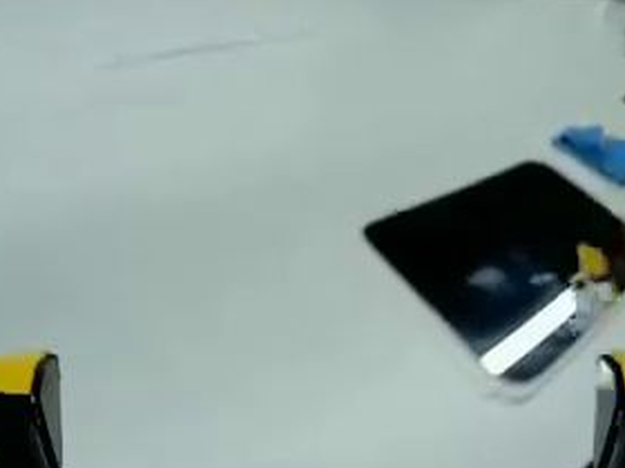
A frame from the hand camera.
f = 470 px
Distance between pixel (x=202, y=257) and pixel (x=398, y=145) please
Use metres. approx 0.224 metres
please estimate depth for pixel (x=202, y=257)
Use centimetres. I'd estimate 31.3 centimetres.
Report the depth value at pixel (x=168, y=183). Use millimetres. Its depth is about 366 millimetres.
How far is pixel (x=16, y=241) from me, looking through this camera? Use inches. Roughly 11.7 inches from the viewpoint.
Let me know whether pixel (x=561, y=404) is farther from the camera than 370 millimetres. no
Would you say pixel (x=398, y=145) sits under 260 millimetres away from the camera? no
